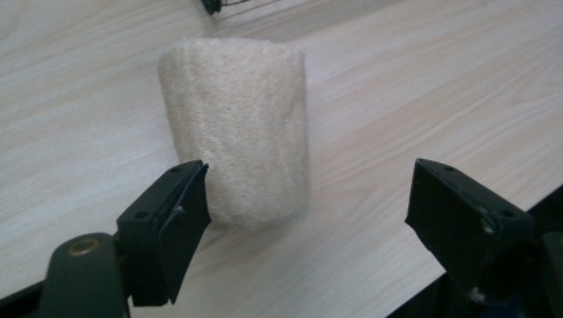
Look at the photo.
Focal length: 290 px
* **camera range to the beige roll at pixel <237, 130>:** 110 mm
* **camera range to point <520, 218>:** 65 mm
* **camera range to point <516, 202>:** 212 mm
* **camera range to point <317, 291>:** 171 mm
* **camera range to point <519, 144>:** 220 mm
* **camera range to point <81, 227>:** 148 mm
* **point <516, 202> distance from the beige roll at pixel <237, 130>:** 217 mm
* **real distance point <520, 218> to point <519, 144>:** 202 mm
